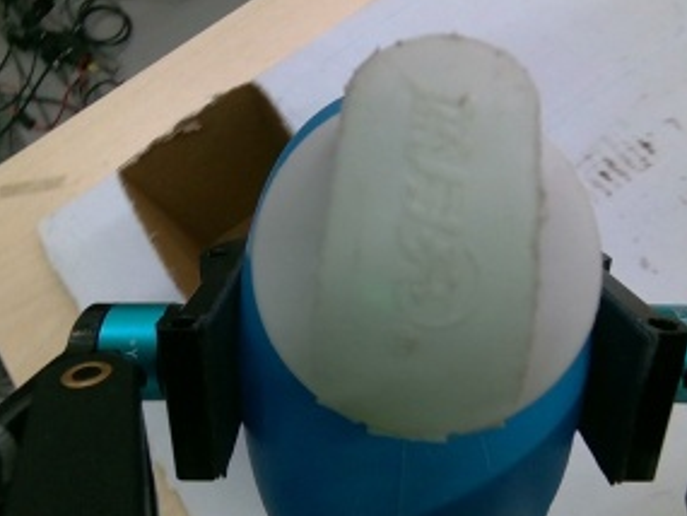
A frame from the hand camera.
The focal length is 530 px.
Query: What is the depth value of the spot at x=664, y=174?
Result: 44 centimetres
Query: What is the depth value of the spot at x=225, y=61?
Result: 52 centimetres
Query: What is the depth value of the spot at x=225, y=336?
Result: 8 centimetres
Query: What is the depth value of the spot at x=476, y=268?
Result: 6 centimetres
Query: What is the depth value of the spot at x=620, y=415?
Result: 8 centimetres
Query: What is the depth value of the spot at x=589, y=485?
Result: 39 centimetres
